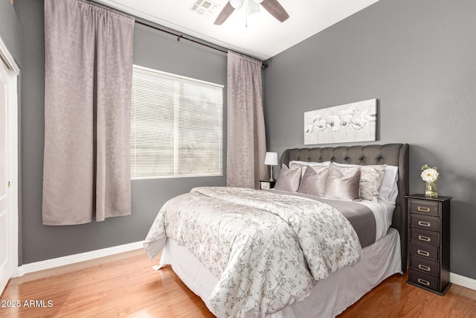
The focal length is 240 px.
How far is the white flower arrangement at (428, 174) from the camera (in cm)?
221.9
